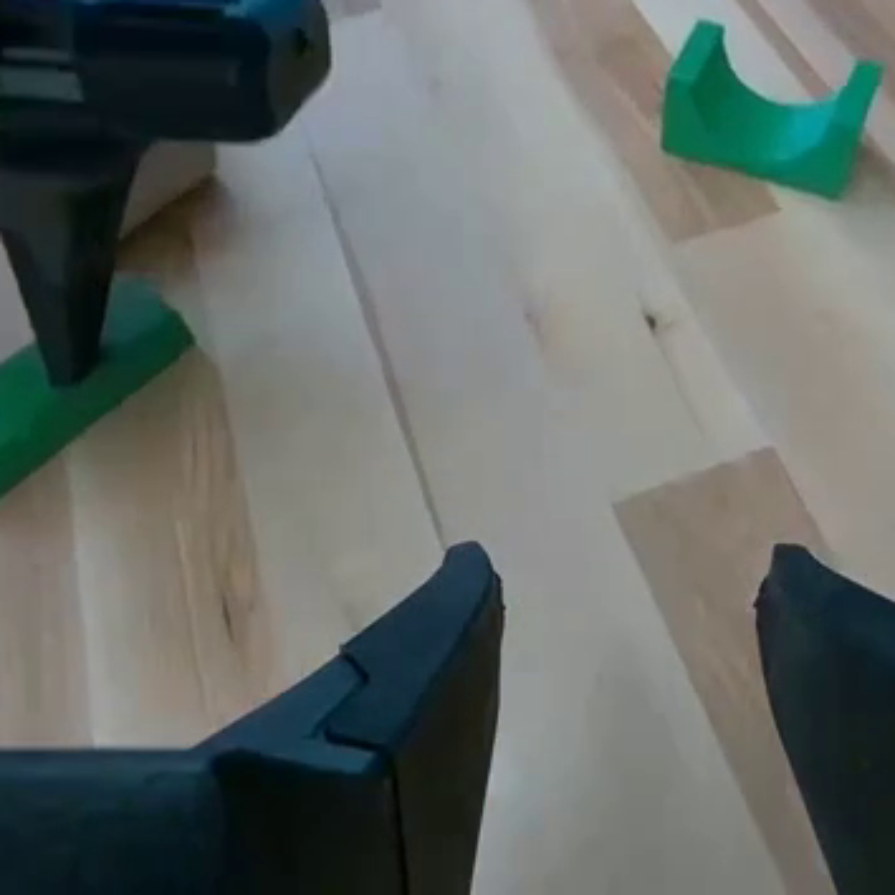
Give me the in-plane correction for aiming the gripper at the green arch block at pixel (787, 145). (in cm) Positive means right and down.
=> (6.3, -5.7)
So is the green bar block at pixel (1, 428) left of the fingers, or right of them?
=> left
